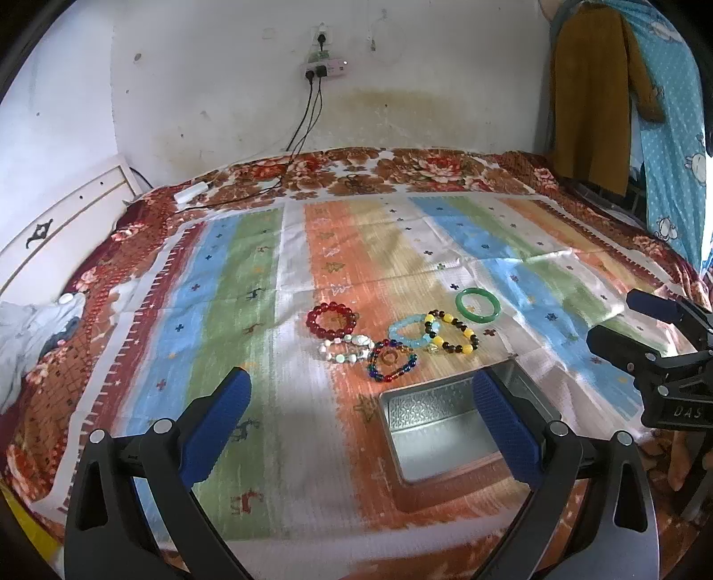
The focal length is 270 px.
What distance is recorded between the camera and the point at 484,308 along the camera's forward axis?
41.0 centimetres

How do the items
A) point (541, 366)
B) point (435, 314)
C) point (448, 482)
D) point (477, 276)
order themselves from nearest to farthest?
point (448, 482) < point (541, 366) < point (435, 314) < point (477, 276)

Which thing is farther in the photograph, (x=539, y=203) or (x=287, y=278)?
(x=539, y=203)

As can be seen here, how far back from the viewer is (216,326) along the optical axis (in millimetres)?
379

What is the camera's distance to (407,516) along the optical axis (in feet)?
0.588

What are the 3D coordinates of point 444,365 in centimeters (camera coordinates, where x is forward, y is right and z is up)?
(32.5, 10.4, -8.8)

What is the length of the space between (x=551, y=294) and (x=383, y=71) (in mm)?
1032

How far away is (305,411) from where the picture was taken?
0.901ft

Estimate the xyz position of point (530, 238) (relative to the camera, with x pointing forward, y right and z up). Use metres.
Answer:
(0.612, 0.446, 0.148)

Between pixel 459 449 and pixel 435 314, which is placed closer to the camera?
pixel 459 449

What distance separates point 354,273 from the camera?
0.490 metres

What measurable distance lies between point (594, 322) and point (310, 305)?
499 millimetres

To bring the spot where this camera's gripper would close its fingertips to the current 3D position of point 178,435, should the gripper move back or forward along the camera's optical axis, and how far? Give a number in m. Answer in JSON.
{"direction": "back", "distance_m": 0.070}

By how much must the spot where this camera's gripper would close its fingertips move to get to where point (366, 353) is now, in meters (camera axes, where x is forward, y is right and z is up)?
(0.212, 0.006, -0.039)

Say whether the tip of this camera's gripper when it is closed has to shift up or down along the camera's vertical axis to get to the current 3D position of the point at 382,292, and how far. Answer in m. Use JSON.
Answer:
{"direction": "up", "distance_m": 0.039}

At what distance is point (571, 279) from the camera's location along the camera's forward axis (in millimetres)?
463

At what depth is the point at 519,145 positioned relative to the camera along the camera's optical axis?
3.647 ft

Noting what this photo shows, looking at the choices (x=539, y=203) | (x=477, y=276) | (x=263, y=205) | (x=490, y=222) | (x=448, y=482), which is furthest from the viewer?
(x=539, y=203)

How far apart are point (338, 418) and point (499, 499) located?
0.186 meters

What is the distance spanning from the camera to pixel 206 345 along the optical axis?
1.141 ft

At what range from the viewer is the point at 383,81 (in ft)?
2.854

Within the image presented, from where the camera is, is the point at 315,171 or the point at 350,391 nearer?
the point at 350,391

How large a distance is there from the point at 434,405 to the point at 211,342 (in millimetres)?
310

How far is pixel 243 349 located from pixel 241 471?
172mm

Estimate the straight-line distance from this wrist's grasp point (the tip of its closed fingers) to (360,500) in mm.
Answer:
162

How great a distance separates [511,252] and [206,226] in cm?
79.7

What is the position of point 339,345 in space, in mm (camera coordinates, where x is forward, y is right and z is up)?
(357, -29, -67)
